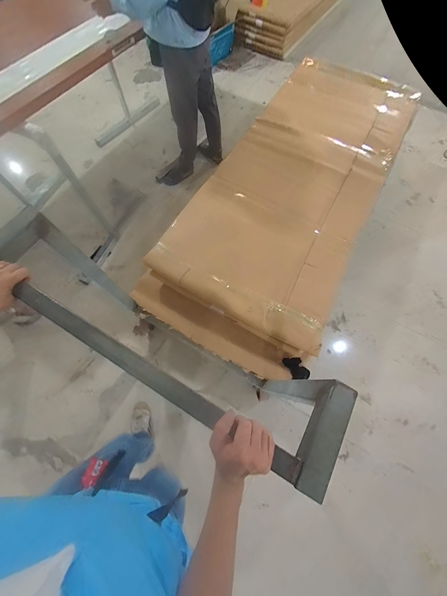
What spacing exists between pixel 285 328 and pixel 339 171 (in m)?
1.09

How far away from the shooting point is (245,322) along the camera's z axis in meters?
1.09

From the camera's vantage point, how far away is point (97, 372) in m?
1.42

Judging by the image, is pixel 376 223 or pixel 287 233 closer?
pixel 287 233

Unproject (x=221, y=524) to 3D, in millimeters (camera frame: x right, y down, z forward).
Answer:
(-3, 374, 374)

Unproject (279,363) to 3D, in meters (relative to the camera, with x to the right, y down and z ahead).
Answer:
(0.284, 0.327, 1.140)

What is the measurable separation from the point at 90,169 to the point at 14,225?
76.62 inches

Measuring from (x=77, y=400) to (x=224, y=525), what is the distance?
1.35m

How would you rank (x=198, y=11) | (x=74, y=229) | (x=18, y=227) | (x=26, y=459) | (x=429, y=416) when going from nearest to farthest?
1. (x=18, y=227)
2. (x=198, y=11)
3. (x=26, y=459)
4. (x=429, y=416)
5. (x=74, y=229)

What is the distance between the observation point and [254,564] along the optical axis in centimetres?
124.4

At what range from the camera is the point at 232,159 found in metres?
1.43

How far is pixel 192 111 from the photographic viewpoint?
1.62m

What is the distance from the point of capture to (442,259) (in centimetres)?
183.7

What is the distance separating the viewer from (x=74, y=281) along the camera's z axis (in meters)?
1.65

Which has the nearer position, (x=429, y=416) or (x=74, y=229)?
(x=429, y=416)

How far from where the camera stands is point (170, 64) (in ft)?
4.55

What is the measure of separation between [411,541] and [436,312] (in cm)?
141.2

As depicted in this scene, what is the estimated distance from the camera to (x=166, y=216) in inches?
72.01

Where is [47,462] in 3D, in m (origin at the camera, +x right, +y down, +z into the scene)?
(-0.951, 0.887, 1.222)

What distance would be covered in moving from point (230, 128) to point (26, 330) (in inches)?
96.51

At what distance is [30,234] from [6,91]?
103.2cm

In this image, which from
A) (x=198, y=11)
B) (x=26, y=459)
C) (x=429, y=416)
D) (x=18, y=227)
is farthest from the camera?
(x=429, y=416)

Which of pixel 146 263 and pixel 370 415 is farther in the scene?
pixel 370 415
